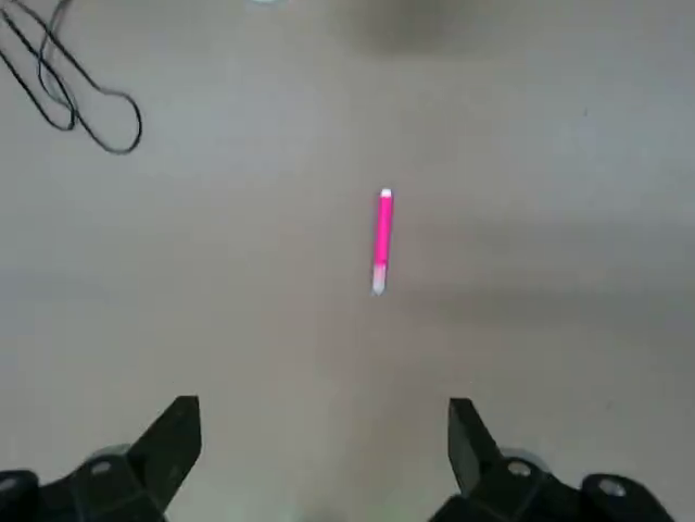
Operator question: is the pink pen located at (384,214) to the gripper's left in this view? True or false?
False
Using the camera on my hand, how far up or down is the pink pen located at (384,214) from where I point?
Up 6.8 centimeters
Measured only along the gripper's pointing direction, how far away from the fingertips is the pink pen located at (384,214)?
40.2 centimeters
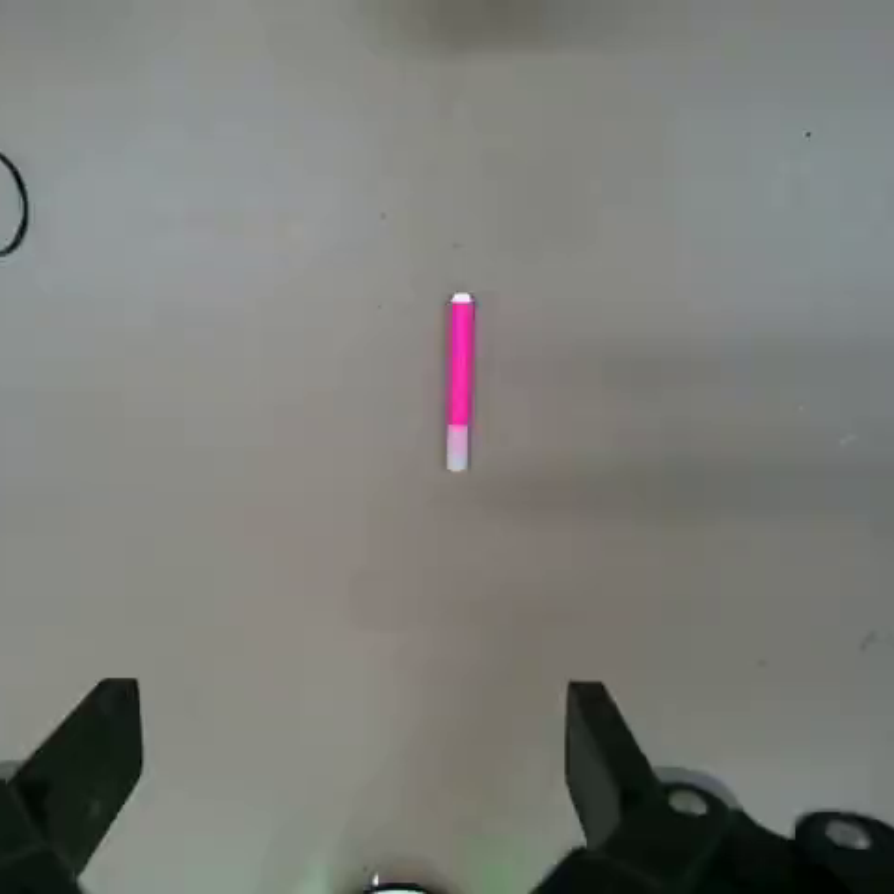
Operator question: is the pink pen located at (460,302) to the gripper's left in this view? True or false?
False
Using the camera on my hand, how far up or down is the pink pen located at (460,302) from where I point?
Up 11.5 centimeters
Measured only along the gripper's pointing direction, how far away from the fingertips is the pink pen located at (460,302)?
39.1 centimeters
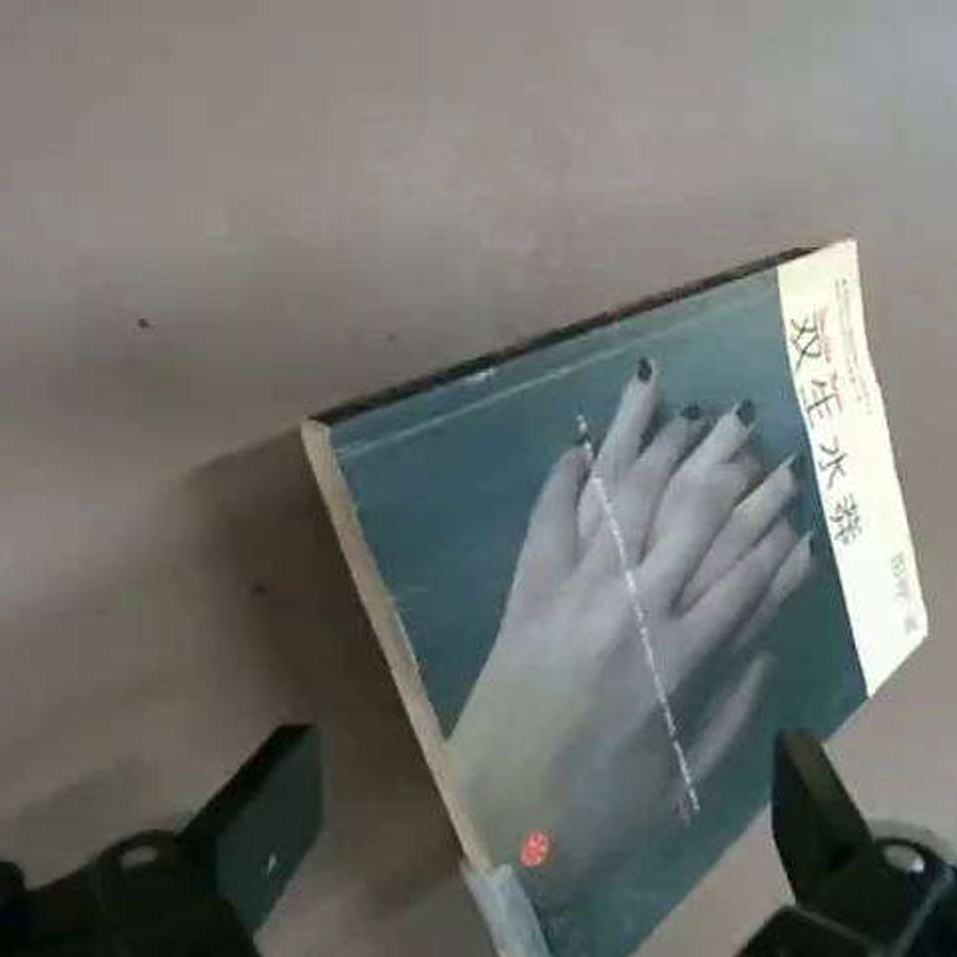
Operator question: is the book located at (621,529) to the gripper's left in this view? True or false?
False
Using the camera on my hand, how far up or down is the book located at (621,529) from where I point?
Up 3.3 centimeters
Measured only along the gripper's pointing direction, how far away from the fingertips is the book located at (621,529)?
5.8 centimeters
